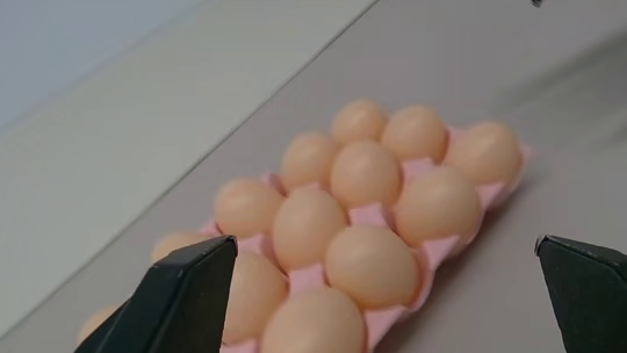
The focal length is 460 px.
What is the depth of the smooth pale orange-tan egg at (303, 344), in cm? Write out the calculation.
Physical span ≈ 4.2 cm
Edges: (260, 344), (365, 344)
Span in the image = 365 − 260 = 105 px
Distance from the camera = focal length × physical span ÷ span in the image = 460 × 4.2 ÷ 105 = 18.4 cm
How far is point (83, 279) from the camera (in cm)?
30.5
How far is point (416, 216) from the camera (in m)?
0.213
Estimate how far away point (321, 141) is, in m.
0.268
